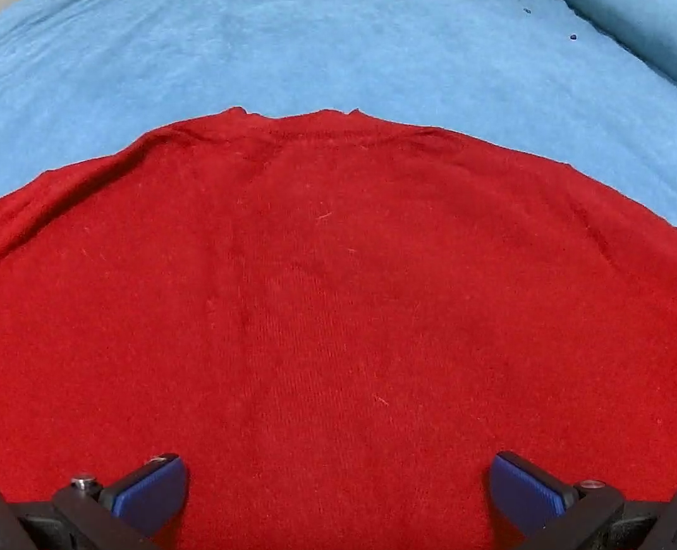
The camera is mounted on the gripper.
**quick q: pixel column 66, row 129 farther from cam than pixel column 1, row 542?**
Yes

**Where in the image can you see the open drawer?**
Open drawer not visible

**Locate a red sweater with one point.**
column 331, row 317

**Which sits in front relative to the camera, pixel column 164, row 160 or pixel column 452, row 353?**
Pixel column 452, row 353

